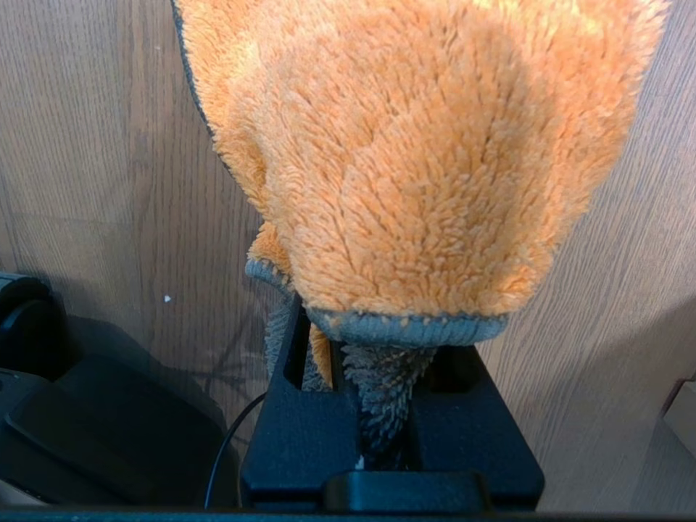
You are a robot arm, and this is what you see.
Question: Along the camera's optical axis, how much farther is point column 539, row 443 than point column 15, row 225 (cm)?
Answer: Roughly 12.6 cm

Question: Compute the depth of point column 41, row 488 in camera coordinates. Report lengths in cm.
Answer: Roughly 28.4 cm

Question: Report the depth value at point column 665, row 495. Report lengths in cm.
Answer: Roughly 61.8 cm

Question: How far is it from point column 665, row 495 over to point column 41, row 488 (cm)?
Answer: Roughly 71.5 cm

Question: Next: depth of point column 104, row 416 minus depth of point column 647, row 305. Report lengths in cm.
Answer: Roughly -10.9 cm

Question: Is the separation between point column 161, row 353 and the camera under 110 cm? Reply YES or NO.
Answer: YES

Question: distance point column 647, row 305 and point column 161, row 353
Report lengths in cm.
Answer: Roughly 53.3 cm

